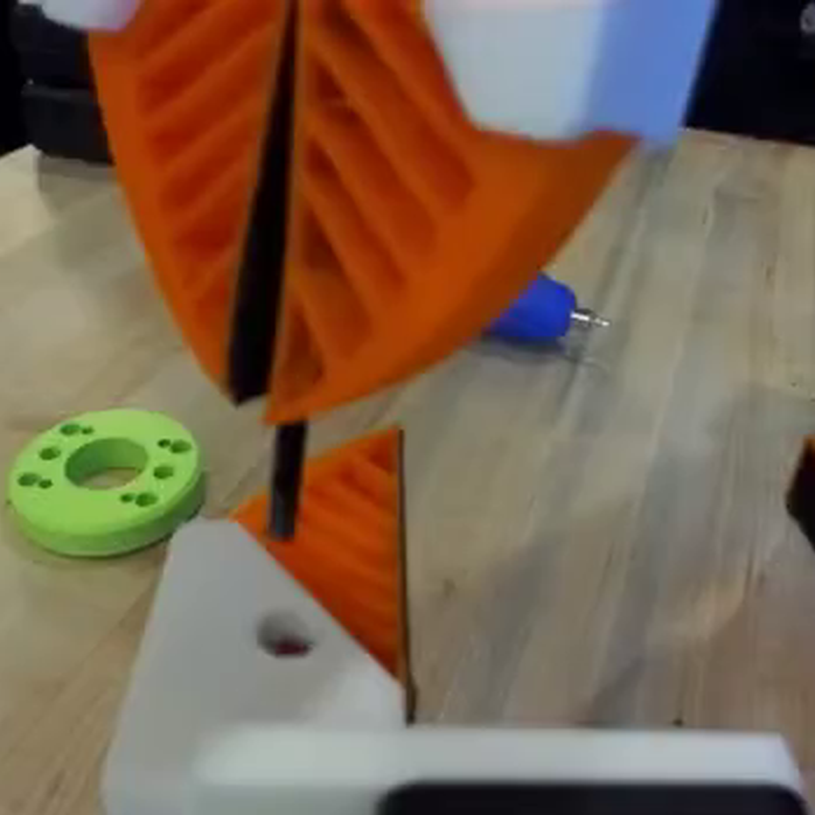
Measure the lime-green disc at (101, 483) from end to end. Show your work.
True size: about 8.6 cm
Endpoints: (8, 499), (201, 467)
Size in the image = sqrt((201 - 8)^2 + (499 - 467)^2) = 196 px
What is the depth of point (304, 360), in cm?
13.7
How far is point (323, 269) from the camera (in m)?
0.13
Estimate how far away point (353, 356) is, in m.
0.13
